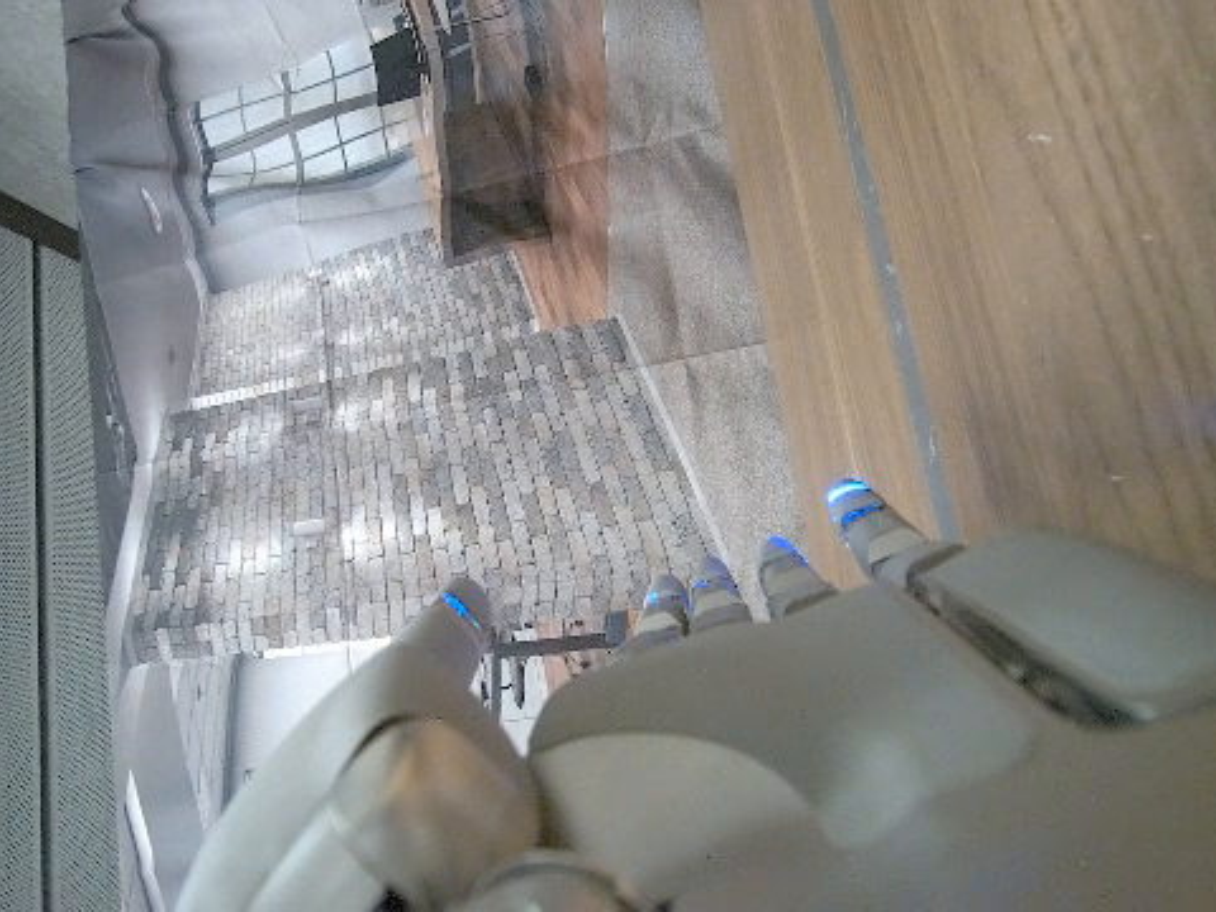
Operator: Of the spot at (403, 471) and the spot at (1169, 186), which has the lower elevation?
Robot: spot at (1169, 186)
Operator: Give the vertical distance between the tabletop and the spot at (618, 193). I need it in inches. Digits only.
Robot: 4.3
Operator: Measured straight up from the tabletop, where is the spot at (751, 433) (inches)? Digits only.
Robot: 0.9
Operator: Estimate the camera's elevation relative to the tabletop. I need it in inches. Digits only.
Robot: 4.2
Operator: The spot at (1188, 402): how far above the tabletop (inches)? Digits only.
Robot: 0.0
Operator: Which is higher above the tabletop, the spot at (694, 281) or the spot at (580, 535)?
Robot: spot at (580, 535)
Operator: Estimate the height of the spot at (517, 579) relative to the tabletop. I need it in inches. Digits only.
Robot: 11.0
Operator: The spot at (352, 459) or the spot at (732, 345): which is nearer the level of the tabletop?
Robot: spot at (732, 345)
